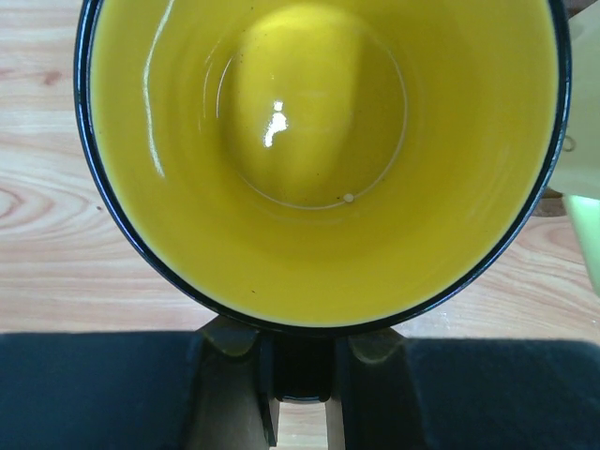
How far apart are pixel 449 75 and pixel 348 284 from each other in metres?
0.064

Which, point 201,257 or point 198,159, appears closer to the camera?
point 201,257

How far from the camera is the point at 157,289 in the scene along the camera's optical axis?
0.204 metres

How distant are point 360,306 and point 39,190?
7.65 inches

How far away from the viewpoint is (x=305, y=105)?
0.448 ft

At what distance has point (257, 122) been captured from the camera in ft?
0.446

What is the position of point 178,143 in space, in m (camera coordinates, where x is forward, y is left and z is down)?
(0.099, 0.034, -0.023)

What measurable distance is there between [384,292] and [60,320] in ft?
0.665

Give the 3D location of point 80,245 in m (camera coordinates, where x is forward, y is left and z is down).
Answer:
(0.199, 0.124, 0.009)

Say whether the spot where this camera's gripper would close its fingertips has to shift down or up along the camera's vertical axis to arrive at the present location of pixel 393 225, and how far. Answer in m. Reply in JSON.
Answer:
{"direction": "up", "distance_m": 0.019}

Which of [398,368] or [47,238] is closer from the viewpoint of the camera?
[398,368]

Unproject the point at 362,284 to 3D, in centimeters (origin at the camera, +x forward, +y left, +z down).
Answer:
(8.9, -1.4, 1.4)

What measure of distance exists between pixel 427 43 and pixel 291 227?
68 millimetres

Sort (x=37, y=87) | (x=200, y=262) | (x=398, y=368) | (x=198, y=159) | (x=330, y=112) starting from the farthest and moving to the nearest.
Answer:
(x=37, y=87) > (x=330, y=112) > (x=198, y=159) > (x=200, y=262) > (x=398, y=368)

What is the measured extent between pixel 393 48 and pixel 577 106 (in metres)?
0.061

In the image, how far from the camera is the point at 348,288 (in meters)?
0.089

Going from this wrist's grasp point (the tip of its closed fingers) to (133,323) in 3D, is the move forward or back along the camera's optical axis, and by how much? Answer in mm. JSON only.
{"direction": "forward", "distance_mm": 58}

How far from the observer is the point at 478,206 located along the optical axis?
8.6cm

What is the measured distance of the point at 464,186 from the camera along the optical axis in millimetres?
92

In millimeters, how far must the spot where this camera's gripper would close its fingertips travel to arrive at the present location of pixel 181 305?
92

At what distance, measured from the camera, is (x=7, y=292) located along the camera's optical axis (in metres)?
0.203

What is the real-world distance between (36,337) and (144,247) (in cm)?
3.9

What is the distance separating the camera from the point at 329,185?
0.463 feet

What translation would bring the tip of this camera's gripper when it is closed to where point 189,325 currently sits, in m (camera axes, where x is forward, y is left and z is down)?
(0.058, 0.065, 0.037)

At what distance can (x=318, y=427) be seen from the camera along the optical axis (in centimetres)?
21.9

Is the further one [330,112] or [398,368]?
[330,112]

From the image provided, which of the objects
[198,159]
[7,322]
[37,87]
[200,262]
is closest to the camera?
[200,262]
